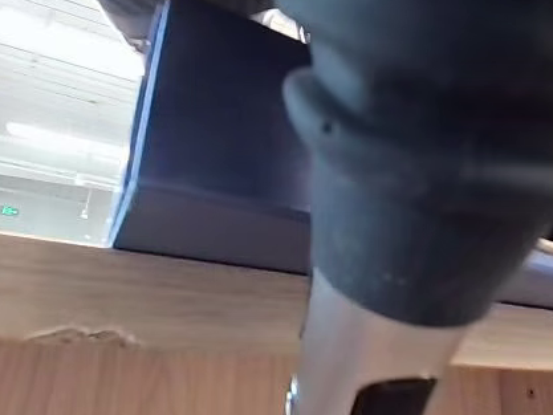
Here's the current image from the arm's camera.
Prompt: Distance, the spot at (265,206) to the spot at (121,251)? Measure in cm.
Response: about 4.2 centimeters

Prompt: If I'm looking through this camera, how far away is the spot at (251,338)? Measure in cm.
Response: about 8.7 centimeters

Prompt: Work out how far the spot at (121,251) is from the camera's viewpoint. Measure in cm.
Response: about 9.4 centimeters

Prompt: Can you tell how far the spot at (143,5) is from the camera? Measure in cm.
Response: about 8.4 centimeters

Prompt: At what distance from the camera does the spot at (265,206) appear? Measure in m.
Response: about 0.071 meters

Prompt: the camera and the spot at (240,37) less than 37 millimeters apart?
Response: no

